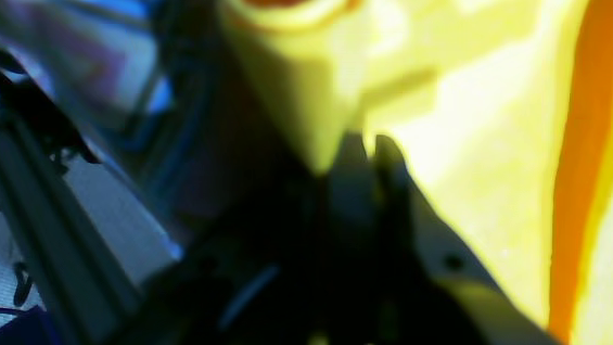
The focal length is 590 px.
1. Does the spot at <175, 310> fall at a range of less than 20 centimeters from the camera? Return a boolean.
true
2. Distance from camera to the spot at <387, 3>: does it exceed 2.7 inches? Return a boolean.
true
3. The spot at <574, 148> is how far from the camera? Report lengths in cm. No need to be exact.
18 centimeters
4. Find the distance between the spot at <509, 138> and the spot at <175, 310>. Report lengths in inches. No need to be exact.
4 inches
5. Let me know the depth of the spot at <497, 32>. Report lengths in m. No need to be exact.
0.14 meters
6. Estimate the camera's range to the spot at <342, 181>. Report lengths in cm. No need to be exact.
10 centimeters
